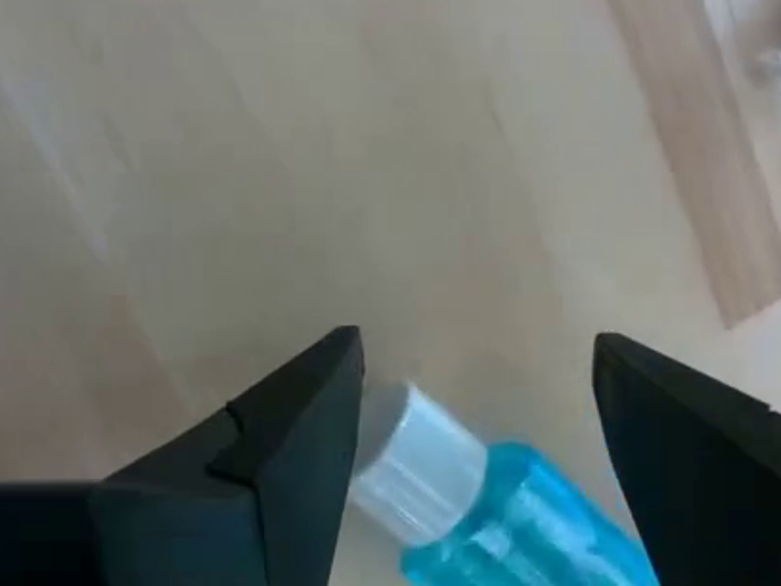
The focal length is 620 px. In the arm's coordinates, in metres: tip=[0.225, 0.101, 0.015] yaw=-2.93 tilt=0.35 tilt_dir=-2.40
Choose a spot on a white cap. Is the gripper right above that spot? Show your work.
White cap: at (422, 443)
Where the gripper would land: (448, 328)
Error right in the image ≈ -0.009 m
Error up in the image ≈ -0.018 m
Image right, in the arm's axes = (cos(yaw), sin(yaw)) = (cos(-2.93), sin(-2.93)) = (-0.978, -0.210)
Image up, in the arm's axes = (-sin(yaw), cos(yaw)) = (0.210, -0.978)
Move = error right × image right + error up × image up = -0.009 × (-0.978, -0.210) + (-0.018) × (0.210, -0.978) = (0.005, 0.019) m
Target = tip + move = (0.225, 0.101) + (0.005, 0.019) = (0.230, 0.120) m
Distance to move = √(0.005² + 0.019²) = 0.01965 m
Lined up (within 0.02 m)? 0.01965 < 0.02, so yes
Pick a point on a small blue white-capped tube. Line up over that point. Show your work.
Small blue white-capped tube: at (523, 508)
Where the gripper would land: (448, 328)
Error right in the image ≈ 0.009 m
Error up in the image ≈ -0.030 m
Image right, in the arm's axes = (cos(yaw), sin(yaw)) = (cos(-2.93), sin(-2.93)) = (-0.978, -0.210)
Image up, in the arm's axes = (-sin(yaw), cos(yaw)) = (0.210, -0.978)
Move = error right × image right + error up × image up = 0.009 × (-0.978, -0.210) + (-0.030) × (0.210, -0.978) = (-0.015, 0.027) m
Target = tip + move = (0.225, 0.101) + (-0.015, 0.027) = (0.210, 0.128) m
Distance to move = √((-0.015)² + 0.027²) = 0.031 m
Lined up to begin with (within 0.02 m)? 0.031 ≥ 0.02, so no
